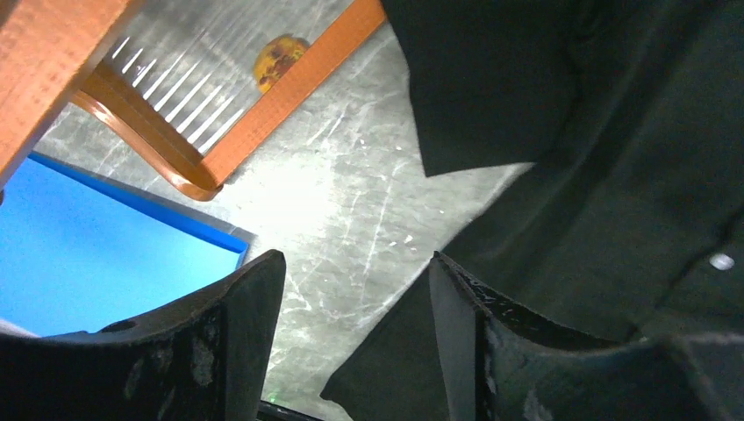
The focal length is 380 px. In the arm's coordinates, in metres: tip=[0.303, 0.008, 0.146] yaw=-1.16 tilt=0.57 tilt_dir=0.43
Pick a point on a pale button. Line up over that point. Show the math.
Pale button: at (721, 262)
Going straight down, the gripper lands at: (366, 178)
Gap right in the image ≈ 0.274 m
Gap up in the image ≈ -0.059 m
Image right, in the arm's axes = (cos(yaw), sin(yaw)) = (cos(-1.16), sin(-1.16)) = (0.399, -0.917)
Image up, in the arm's axes = (-sin(yaw), cos(yaw)) = (0.917, 0.399)
Move = gap right × image right + gap up × image up = 0.274 × (0.399, -0.917) + (-0.059) × (0.917, 0.399) = (0.055, -0.275) m
Goal = tip + move = (0.303, 0.008) + (0.055, -0.275) = (0.358, -0.267) m
Length of the move = √(0.055² + (-0.275)²) = 0.280 m
Lined up to begin with (within 0.02 m)? 0.280 ≥ 0.02, so no
